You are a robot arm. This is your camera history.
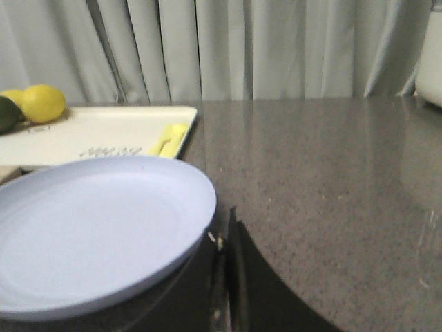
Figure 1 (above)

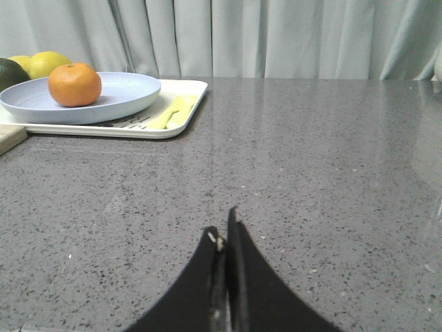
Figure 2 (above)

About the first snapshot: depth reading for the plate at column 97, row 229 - 32.7 centimetres
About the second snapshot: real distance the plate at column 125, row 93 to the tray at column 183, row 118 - 17.4 centimetres
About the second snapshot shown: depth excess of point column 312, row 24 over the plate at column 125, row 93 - 9.5 centimetres
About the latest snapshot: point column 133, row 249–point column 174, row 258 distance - 3.2 centimetres
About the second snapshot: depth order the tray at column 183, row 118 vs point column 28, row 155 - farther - The tray at column 183, row 118
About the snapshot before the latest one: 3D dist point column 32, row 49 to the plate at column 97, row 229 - 58.1 centimetres
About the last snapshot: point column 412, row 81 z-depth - 69.0 centimetres
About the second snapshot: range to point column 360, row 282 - 21.4 centimetres
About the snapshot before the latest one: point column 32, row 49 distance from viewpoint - 73.7 centimetres
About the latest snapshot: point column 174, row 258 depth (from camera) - 23.3 centimetres
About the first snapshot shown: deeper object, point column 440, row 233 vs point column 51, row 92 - Point column 51, row 92
